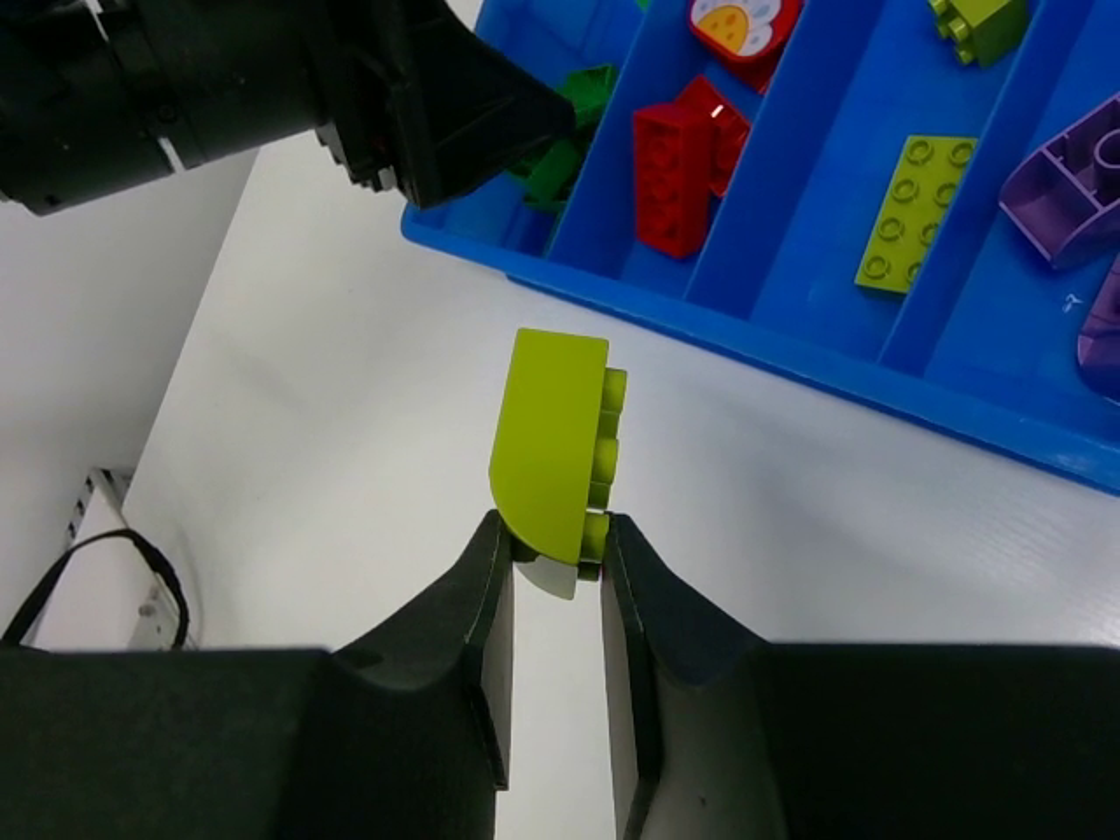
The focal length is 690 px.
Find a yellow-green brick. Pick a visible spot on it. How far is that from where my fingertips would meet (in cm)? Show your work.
Where the fingertips would meet: pixel (559, 528), depth ≈ 14.9 cm
Yellow-green brick: pixel (931, 167), depth ≈ 26.9 cm
Ahead = object depth - fingertip depth = 26.9 - 14.9 = 12.0 cm
Right of the fingertips ≈ 14.5 cm
Down from the fingertips ≈ -12.5 cm
Straight-line distance = √(ahead² + right² + down²) = √(12.0² + 14.5² + (-12.5)²) = 22.6 cm
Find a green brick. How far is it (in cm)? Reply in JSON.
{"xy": [986, 30], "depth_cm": 26.1}
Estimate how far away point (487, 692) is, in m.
0.066
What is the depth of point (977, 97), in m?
0.280
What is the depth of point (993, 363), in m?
0.260
